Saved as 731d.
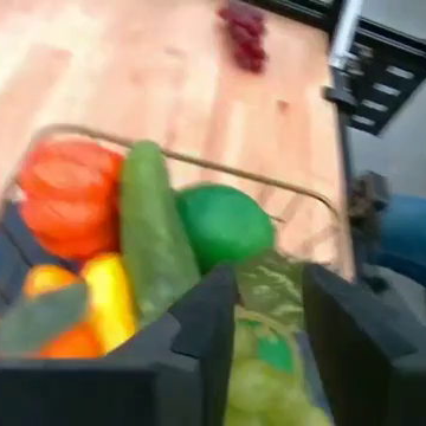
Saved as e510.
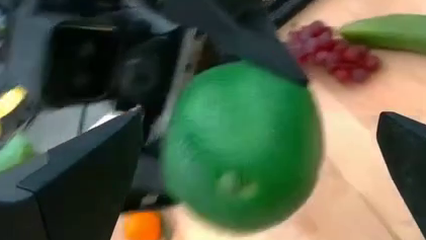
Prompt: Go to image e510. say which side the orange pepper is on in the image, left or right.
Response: left

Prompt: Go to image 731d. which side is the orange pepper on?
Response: left

